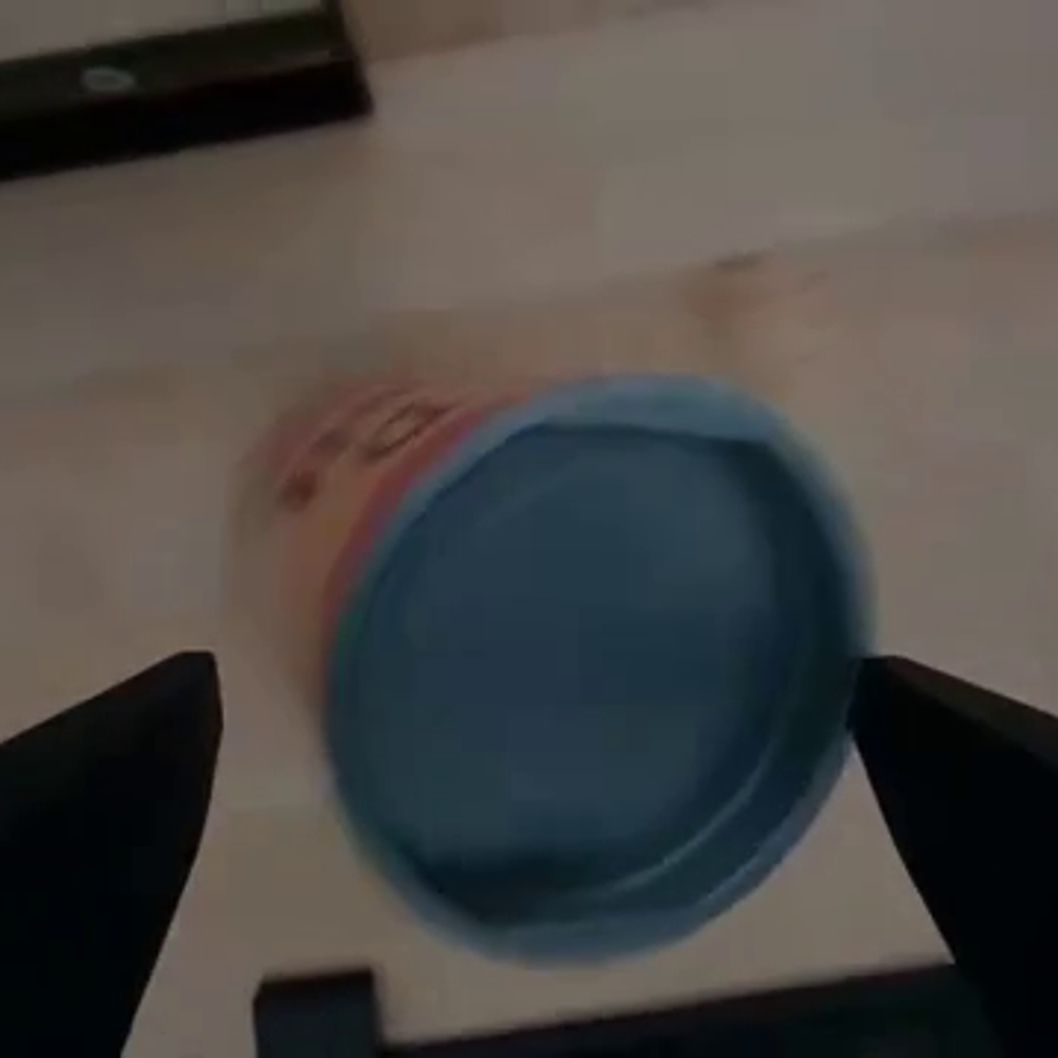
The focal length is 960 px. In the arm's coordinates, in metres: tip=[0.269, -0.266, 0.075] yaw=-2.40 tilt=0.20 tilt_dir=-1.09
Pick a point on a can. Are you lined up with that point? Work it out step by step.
Can: pixel (595, 662)
Going straight down, the gripper lands at: (550, 691)
Error right in the image ≈ 0.006 m
Error up in the image ≈ 0.003 m
Image right, in the arm's axes = (cos(yaw), sin(yaw)) = (cos(-2.40), sin(-2.40)) = (-0.737, -0.675)
Image up, in the arm's axes = (-sin(yaw), cos(yaw)) = (0.675, -0.737)
Move = error right · image right + error up · image up = 0.006 · (-0.737, -0.675) + 0.003 · (0.675, -0.737) = (-0.002, -0.006) m
New position = tip + move = (0.269, -0.266) + (-0.002, -0.006) = (0.267, -0.272) m
Length of the move = √((-0.002)² + (-0.006)²) = 0.006 m
Lined up (within 0.02 m)? 0.006 < 0.02, so yes
